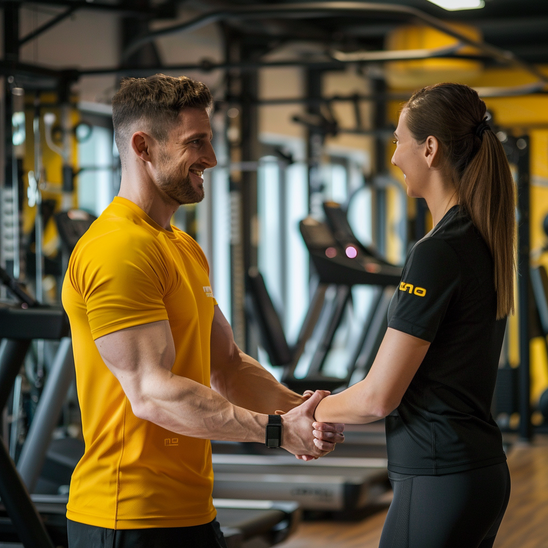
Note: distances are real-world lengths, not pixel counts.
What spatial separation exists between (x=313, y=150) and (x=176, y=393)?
30.1 feet

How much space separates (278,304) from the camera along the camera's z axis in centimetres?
1511

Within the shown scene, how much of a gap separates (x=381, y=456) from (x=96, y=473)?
21.9 ft

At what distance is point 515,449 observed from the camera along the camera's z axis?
35.6 feet

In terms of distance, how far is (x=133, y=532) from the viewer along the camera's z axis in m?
2.71

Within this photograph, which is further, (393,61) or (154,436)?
(393,61)

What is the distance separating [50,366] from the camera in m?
8.38

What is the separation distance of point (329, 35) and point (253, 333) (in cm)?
345

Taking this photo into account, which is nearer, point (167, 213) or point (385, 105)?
point (167, 213)

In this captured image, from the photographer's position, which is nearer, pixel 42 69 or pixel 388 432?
pixel 388 432

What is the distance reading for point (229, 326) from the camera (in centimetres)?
365

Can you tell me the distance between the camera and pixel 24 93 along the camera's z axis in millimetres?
8953

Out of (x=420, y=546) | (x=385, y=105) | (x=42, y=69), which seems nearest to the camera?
(x=420, y=546)

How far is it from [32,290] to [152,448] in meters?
6.22

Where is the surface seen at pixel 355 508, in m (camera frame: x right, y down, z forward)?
(0.43, 1.24, 7.51)

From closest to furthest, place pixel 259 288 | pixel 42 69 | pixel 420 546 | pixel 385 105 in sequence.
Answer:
pixel 420 546, pixel 42 69, pixel 259 288, pixel 385 105

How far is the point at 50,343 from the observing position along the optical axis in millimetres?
8515

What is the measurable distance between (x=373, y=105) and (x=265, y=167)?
349cm

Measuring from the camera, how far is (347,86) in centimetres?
1726

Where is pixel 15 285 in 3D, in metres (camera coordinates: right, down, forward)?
(-1.01, 0.05, 5.57)

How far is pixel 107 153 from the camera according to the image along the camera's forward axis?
11.8m

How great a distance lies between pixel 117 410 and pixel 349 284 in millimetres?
7437

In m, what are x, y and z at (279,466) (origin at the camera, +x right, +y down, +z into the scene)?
(0.03, 1.17, 8.65)
